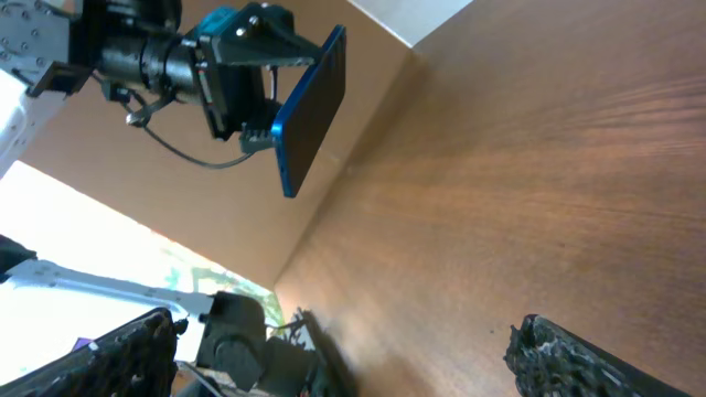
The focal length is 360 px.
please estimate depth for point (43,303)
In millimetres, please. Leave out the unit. 348
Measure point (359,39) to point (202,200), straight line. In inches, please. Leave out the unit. 24.4
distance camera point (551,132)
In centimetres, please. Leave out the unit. 33.4
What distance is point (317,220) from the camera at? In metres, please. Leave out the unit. 0.941
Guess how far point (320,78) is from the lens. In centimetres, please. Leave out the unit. 28.8
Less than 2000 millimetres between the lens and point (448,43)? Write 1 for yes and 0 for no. 1
